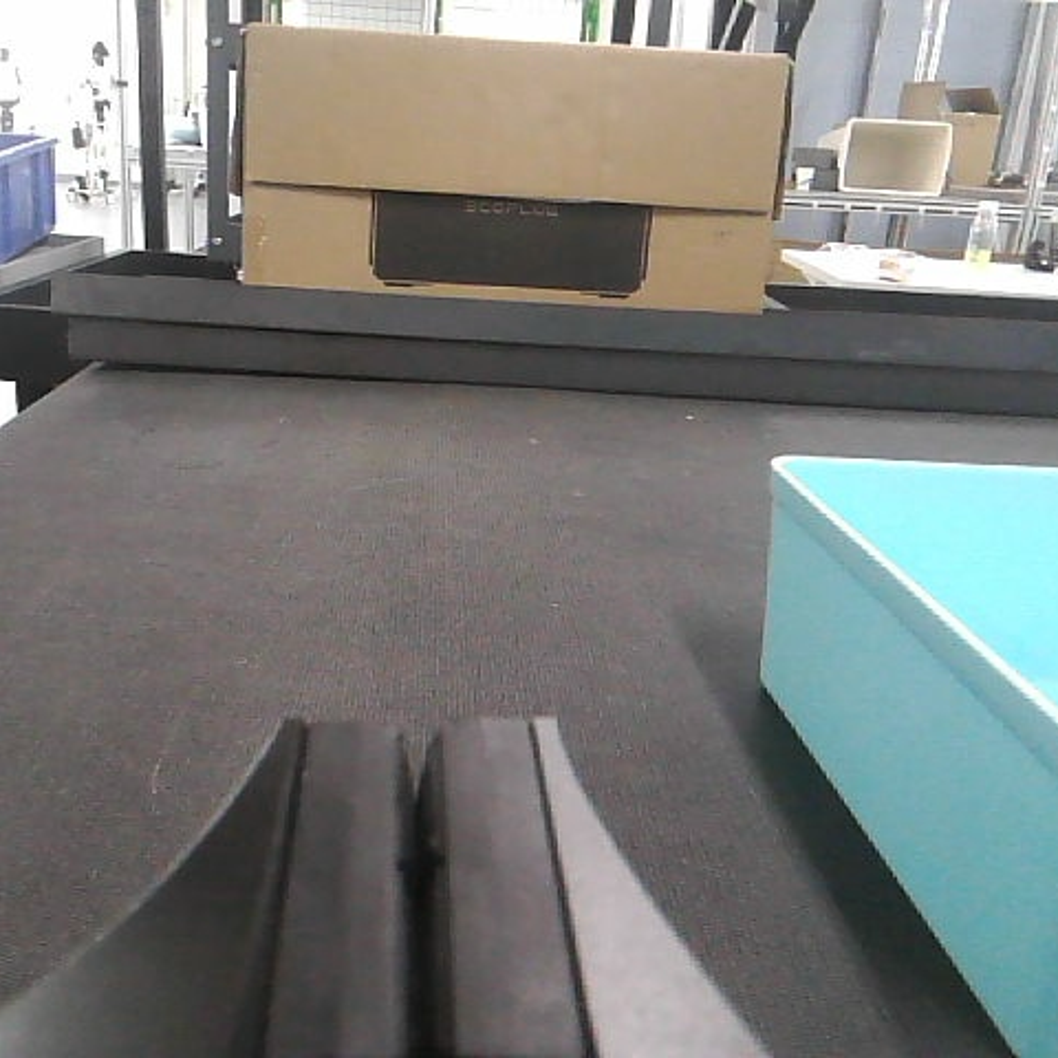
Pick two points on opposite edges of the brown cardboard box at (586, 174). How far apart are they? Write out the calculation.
Actual size ~ 46.6 cm
Edge pixels: (243, 154), (780, 186)
Size in pixels = sqrt((780 - 243)**2 + (186 - 154)**2) = 538 px
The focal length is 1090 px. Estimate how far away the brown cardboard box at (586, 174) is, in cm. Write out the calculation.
Depth = focal length * actual size / size in pixels = 1090 * 46.6 / 538 = 94.4 cm
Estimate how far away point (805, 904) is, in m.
0.35
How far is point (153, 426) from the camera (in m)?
0.82
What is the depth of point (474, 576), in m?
0.58
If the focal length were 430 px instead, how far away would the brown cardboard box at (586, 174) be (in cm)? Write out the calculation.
Depth = focal length * actual size / size in pixels = 430 * 46.6 / 538 = 37.2 cm
